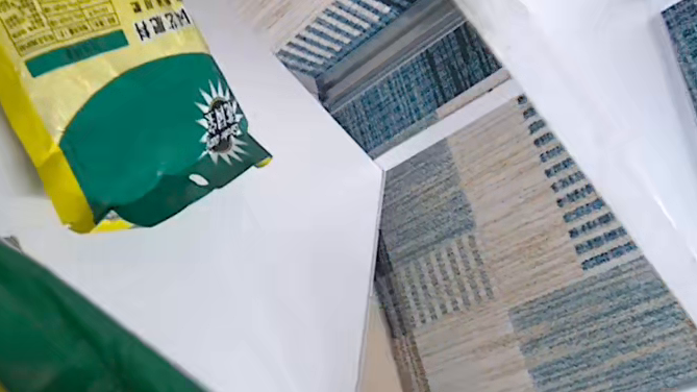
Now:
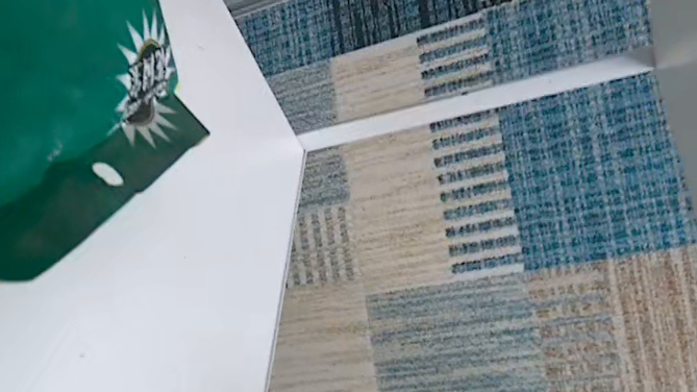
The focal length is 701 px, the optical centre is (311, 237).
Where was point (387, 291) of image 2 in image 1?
[526, 301]
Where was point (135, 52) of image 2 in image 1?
[208, 105]
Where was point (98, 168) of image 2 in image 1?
[192, 177]
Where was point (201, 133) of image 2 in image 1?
[265, 156]
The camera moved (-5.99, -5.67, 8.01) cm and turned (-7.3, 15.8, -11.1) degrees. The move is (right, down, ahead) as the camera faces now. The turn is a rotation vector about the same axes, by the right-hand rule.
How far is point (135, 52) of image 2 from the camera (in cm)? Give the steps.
Match in image 1: (208, 105)
Lens distortion: small, but non-square pixels can throw off triangulation
Depth ≈ 18.3 cm
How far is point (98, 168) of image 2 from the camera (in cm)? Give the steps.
Match in image 1: (192, 177)
Lens distortion: small
Corrected for the turn = (192, 177) rotated by (7.3, -15.8, 11.1) degrees = (-1, 31)
Disparity in y = 31 − 168 = -137 px
Pixels from centre = 31 − 237 = -206 px
Depth = (focal length × move down − pixels from centre × move ahead) / disparity = (701 × (-5.67) − (-206) × 8.01) / (-137) = (-3974.67 − (-1650.06)) / (-137) = -2324.61 / (-137) = 17.0 cm
